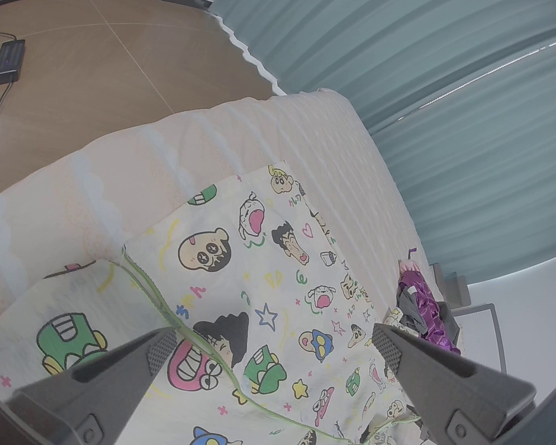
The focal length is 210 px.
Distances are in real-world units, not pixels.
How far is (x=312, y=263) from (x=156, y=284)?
7.74 inches

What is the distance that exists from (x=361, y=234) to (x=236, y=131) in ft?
1.111

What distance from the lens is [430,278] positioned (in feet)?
3.898

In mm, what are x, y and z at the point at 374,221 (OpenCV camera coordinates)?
(267, -3, 553)

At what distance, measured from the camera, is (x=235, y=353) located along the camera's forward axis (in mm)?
140

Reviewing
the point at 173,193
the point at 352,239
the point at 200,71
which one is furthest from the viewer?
the point at 200,71

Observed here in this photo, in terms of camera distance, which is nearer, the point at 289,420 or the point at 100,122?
the point at 289,420

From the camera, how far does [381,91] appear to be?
117.8 cm

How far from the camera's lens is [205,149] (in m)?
0.217

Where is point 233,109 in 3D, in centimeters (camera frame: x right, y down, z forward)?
(-6.8, -17.3, 29.2)

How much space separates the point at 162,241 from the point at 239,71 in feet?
4.911

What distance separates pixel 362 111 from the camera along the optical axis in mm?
1299

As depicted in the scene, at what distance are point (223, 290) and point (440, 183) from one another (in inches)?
67.78

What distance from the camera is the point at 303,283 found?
24.9 cm

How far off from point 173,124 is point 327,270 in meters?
0.273

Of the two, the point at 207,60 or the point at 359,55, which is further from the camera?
the point at 359,55

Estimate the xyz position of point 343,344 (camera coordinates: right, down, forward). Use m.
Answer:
(0.093, 0.173, 0.264)

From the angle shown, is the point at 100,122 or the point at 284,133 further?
the point at 100,122

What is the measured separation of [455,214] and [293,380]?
183.4 cm

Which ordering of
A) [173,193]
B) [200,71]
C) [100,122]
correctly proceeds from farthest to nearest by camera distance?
[200,71] → [100,122] → [173,193]

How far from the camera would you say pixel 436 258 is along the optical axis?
5.439ft

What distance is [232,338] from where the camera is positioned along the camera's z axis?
14.3 cm

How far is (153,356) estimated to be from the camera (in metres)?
0.069
